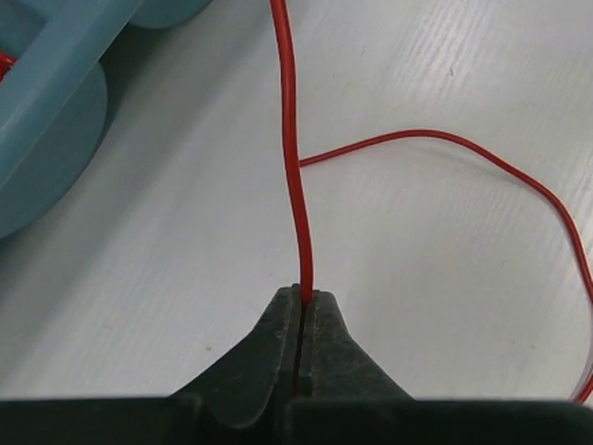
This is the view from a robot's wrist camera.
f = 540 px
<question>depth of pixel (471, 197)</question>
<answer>The camera is 24.2cm from pixel (471, 197).</answer>
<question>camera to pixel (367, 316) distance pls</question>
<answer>Approximately 24.0cm.</answer>
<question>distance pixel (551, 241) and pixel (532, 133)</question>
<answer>About 5.1cm.</answer>
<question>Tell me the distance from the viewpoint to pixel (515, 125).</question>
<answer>Pixel (515, 125) sits about 24.4cm away.</answer>
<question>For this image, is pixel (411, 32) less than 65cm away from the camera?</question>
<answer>yes</answer>
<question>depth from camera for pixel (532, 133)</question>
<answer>The camera is 24.2cm from pixel (532, 133).</answer>
